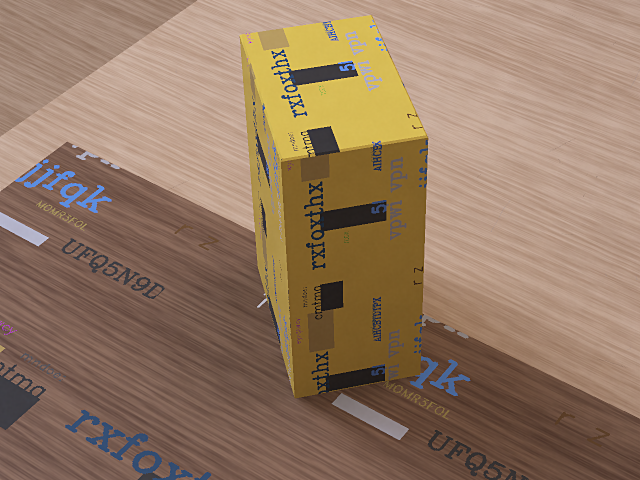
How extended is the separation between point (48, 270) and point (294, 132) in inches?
8.45

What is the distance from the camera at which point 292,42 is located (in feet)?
2.04

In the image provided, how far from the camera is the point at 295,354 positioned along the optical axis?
25.21 inches

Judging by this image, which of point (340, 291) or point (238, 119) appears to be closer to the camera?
point (340, 291)

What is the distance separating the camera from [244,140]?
810 millimetres

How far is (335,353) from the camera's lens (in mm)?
646

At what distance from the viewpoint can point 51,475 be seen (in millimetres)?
632

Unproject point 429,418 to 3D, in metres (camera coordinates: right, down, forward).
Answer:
(0.051, 0.084, 0.651)

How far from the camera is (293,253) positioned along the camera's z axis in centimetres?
59.7

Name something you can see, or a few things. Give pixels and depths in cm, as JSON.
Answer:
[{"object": "box", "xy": [337, 202], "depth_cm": 58.3}]

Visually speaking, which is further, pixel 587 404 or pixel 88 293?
pixel 88 293

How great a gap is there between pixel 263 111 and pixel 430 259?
177 mm

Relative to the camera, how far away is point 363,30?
628 mm

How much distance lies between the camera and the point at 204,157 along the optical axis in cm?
80.0

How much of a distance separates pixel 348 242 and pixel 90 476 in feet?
0.53

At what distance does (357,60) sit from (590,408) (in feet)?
0.65

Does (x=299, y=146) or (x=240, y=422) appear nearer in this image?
(x=299, y=146)

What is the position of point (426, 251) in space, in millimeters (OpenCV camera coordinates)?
(57, 6, 736)
